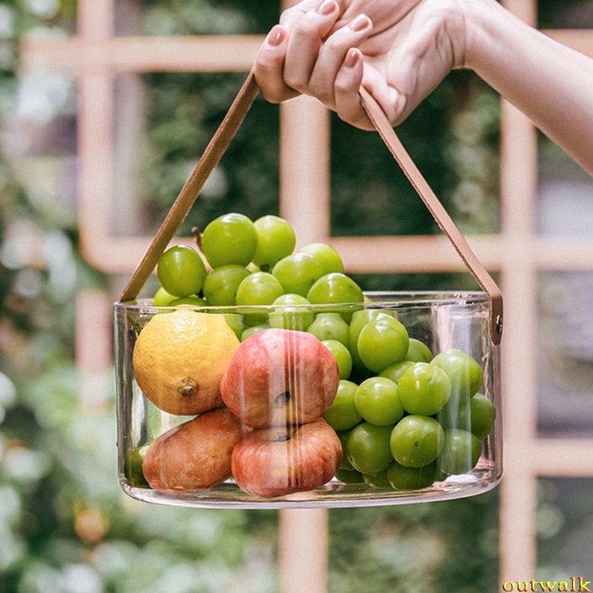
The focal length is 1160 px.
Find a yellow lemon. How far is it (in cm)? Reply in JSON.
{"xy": [183, 360], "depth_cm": 60.2}
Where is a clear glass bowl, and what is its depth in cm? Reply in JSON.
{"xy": [298, 401], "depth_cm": 58.7}
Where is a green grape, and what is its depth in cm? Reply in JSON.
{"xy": [335, 289], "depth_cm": 64.7}
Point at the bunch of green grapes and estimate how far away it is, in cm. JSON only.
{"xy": [367, 348], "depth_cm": 60.4}
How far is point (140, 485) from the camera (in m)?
0.634
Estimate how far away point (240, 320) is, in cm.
60.4
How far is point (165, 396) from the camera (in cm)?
61.0
